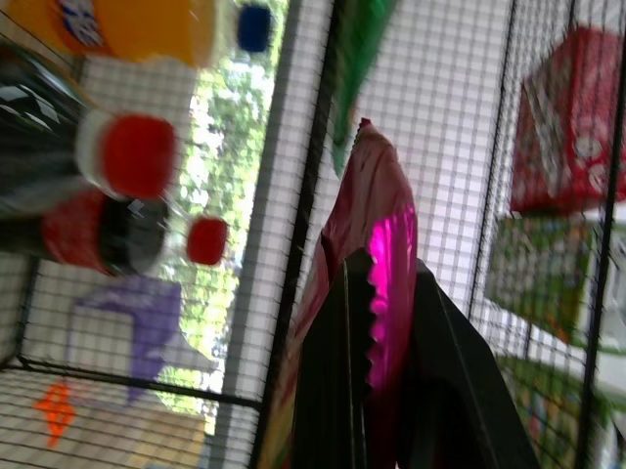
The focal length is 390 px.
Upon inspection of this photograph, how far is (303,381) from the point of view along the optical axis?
0.202 feet

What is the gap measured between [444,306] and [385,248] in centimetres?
1.5

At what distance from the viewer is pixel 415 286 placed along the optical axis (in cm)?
6.9

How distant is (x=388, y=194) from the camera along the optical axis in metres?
0.076

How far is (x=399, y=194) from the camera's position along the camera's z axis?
2.87 inches

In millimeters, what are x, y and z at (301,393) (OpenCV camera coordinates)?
(-1, 25, 60)

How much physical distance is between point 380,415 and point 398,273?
0.077ft

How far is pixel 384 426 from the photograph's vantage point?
6.2 cm

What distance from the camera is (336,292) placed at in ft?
0.227

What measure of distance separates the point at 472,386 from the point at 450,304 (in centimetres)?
1.7

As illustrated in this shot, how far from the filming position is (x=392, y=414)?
62 millimetres

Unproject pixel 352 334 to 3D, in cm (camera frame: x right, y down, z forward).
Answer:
(0.7, 1.7, 6.2)

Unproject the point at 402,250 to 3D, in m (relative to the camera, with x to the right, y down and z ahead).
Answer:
(0.017, 0.003, 0.068)

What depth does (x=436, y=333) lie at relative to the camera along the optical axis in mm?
64

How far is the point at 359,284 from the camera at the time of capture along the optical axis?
0.066 m

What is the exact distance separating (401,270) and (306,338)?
0.021 metres
